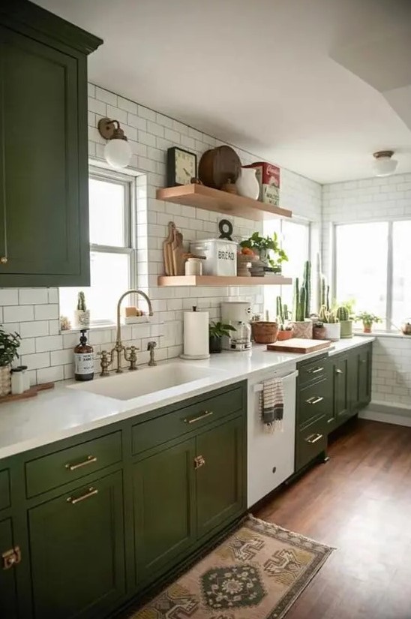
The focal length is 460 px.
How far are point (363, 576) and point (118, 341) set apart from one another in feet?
5.69

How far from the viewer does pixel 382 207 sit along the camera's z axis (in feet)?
15.6

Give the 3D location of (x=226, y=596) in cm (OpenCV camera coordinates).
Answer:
(9, 129, 205)

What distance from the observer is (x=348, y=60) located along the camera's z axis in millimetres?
2100

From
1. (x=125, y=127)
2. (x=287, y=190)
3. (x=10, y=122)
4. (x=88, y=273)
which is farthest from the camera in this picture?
(x=287, y=190)

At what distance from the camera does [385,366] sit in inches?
186

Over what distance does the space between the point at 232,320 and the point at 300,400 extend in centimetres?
76

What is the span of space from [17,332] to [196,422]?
3.15 feet

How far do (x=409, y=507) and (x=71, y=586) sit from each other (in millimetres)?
2185

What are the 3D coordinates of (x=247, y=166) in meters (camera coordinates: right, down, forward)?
(0.33, -1.14, 3.63)

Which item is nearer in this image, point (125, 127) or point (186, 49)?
point (186, 49)

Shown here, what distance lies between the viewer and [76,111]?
6.44 ft

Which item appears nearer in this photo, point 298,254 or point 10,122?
point 10,122

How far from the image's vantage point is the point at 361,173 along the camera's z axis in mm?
4586

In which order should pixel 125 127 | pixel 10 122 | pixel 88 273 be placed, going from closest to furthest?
1. pixel 10 122
2. pixel 88 273
3. pixel 125 127

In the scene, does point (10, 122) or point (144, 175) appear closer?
point (10, 122)

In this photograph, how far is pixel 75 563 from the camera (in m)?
1.67

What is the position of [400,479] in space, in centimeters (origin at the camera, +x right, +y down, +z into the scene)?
(142, 123, 331)

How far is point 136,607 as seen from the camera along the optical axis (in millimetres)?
1979

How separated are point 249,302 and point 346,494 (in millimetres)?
1524

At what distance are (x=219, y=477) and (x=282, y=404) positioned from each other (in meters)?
0.64

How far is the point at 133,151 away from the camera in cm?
275

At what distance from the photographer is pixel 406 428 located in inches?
176
